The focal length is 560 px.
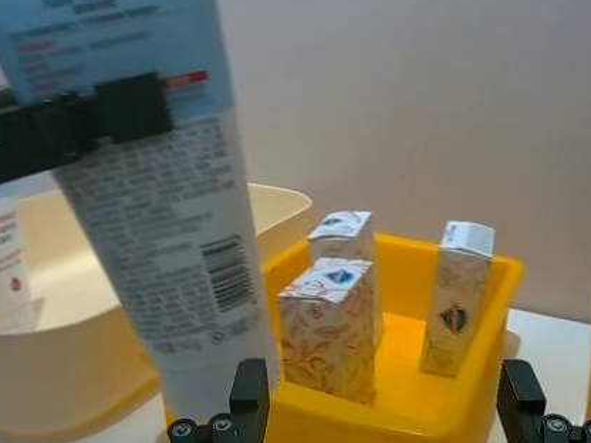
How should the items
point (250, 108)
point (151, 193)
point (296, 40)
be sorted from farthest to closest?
point (250, 108), point (296, 40), point (151, 193)

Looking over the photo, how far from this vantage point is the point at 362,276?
12.59 inches

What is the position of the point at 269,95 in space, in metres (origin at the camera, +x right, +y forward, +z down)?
(-0.025, 0.581, -0.126)

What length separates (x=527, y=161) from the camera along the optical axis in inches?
18.43

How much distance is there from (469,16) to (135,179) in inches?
14.66

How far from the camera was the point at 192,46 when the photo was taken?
178 mm

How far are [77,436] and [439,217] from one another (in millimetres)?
351

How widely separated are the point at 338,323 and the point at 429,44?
0.30 metres

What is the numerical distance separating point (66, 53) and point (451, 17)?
14.86 inches

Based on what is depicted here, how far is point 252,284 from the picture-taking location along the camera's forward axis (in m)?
0.22

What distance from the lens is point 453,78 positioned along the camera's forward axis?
19.00 inches

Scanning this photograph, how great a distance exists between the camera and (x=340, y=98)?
54.2 cm

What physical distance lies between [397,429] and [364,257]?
0.574 feet

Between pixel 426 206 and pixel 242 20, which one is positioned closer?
pixel 426 206

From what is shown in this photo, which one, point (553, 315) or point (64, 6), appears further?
point (553, 315)

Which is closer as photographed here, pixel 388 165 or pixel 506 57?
pixel 506 57

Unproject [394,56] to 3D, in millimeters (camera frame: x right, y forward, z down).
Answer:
(89, 504, -147)

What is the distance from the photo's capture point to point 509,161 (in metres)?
0.48

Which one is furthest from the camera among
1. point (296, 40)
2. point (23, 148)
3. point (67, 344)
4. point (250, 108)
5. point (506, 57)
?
point (250, 108)

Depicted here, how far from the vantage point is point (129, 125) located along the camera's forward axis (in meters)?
0.17

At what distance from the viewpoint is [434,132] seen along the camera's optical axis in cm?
50.4

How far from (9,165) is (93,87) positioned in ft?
0.11

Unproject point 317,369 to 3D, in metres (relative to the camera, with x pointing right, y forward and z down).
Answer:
(0.012, 0.302, 0.082)
